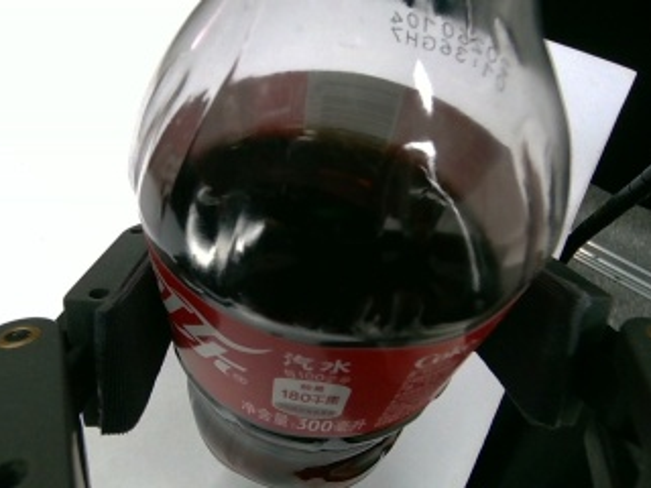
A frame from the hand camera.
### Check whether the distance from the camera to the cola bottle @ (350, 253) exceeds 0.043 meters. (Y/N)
Y.

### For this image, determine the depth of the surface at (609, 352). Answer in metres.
Along the camera's viewing axis, the surface at (609, 352) is 0.079 meters out.

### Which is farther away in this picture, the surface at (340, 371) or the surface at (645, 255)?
Seen from the camera, of the surface at (340, 371) and the surface at (645, 255) the further one is the surface at (645, 255).

